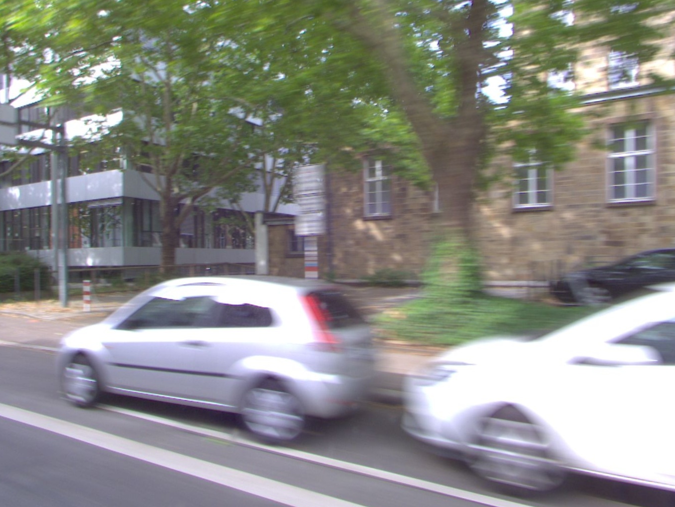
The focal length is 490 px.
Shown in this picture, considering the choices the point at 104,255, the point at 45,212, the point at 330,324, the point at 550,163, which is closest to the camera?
the point at 330,324

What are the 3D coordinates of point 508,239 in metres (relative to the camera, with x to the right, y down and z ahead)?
(7.49, -0.61, 22.05)

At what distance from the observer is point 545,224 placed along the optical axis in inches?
841

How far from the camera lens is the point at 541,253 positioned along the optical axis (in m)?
21.4

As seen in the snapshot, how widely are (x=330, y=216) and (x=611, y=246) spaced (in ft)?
42.3

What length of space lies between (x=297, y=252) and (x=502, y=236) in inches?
432

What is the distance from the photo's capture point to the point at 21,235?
120 feet

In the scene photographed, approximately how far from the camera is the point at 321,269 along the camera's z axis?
26.5m

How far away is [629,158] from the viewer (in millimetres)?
20132

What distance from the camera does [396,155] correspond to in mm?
21195

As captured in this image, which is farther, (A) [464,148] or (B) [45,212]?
(B) [45,212]

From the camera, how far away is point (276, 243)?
2799 cm

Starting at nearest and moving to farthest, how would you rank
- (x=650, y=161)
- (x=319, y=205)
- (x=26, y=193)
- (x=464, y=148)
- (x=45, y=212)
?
(x=464, y=148), (x=319, y=205), (x=650, y=161), (x=26, y=193), (x=45, y=212)

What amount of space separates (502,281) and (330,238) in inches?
349

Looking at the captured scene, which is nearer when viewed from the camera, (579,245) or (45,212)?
(579,245)

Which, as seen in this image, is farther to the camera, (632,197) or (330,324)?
(632,197)

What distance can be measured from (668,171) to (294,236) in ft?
56.5

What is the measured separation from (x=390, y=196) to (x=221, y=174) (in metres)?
8.91

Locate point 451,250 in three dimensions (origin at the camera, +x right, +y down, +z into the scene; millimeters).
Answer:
(1949, -51, 8539)

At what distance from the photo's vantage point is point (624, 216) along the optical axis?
65.6 feet

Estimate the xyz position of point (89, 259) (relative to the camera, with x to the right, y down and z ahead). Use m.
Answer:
(-16.81, 0.39, 32.22)

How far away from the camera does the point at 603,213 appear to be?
20.4 m

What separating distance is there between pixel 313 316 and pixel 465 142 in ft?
17.0
